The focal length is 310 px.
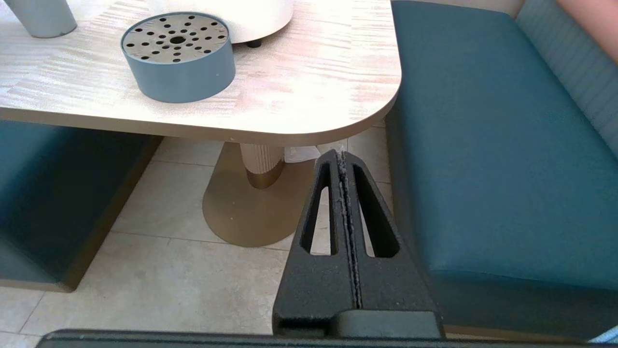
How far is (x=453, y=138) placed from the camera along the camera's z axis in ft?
2.510

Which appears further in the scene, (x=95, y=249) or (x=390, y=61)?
(x=95, y=249)

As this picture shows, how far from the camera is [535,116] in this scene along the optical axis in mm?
833

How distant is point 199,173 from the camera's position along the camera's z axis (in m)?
1.228

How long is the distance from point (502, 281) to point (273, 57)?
0.562m

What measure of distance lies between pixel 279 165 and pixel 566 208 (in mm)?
865

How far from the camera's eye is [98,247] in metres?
1.005

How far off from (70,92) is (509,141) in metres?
0.879

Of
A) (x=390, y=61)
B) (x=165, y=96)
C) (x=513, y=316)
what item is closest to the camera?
(x=165, y=96)

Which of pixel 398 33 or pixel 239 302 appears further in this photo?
pixel 398 33

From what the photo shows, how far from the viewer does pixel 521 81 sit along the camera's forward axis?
0.936 metres

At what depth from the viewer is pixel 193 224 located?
1088 mm

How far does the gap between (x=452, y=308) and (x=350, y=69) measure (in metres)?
0.596

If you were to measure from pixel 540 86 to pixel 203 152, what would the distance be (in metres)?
1.215

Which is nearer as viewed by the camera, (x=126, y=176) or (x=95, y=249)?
(x=95, y=249)

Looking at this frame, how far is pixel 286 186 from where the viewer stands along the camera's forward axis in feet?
4.017

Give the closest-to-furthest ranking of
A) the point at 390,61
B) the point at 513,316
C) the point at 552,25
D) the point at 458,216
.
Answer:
the point at 390,61
the point at 458,216
the point at 513,316
the point at 552,25

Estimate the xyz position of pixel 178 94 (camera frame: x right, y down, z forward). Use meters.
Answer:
(-0.149, -0.091, 0.347)

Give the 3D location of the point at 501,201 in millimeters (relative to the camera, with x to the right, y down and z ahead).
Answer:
(403, 56, 650)

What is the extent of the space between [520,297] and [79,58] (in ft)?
2.811

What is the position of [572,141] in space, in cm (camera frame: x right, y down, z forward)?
(66.5, -8.7, 77.7)

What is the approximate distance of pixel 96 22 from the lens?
47.1cm

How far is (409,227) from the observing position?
0.720 metres
